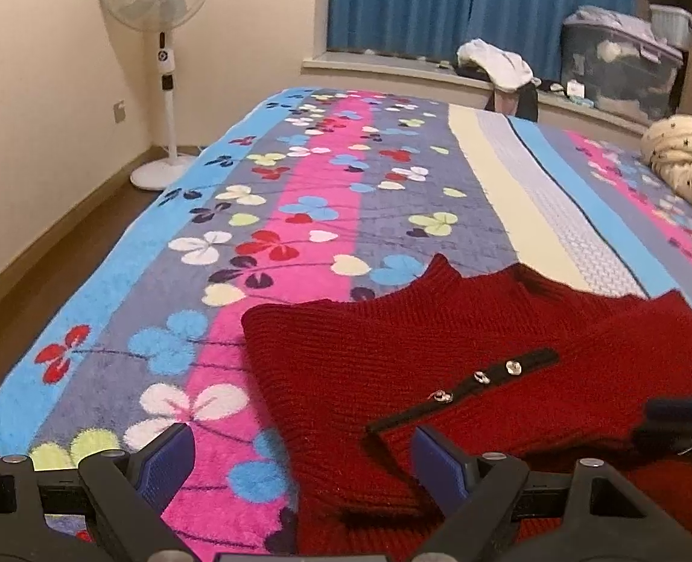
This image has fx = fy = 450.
- Identify whichever of the bed at [259, 210] and the red sweater at [440, 355] lies farther from the camera.
A: the bed
B: the red sweater
- A
- If you measured from the camera, would the spot at [537, 105] or the spot at [415, 125] be closer?
A: the spot at [537, 105]
B: the spot at [415, 125]
- B
- How far does the spot at [605, 116] lie from the point of view of this shot?
A: 1.801 metres
B: 1.053 metres
- A
